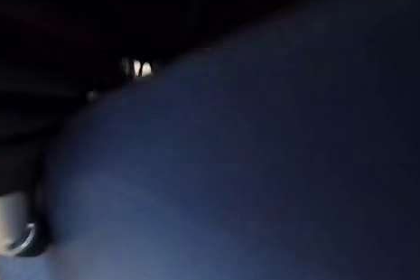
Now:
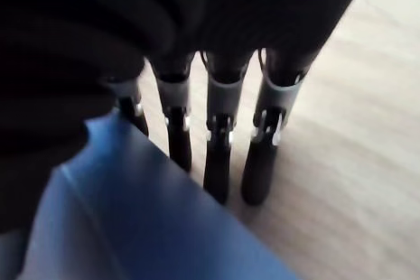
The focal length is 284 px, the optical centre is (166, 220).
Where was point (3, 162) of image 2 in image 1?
on the gripper
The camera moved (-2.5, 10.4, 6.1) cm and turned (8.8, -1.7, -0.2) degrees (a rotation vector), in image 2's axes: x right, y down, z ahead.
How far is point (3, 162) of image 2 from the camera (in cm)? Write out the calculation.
Same point in image 1: it moves with the camera, so can't triangulate
Estimated depth ≈ 5.4 cm
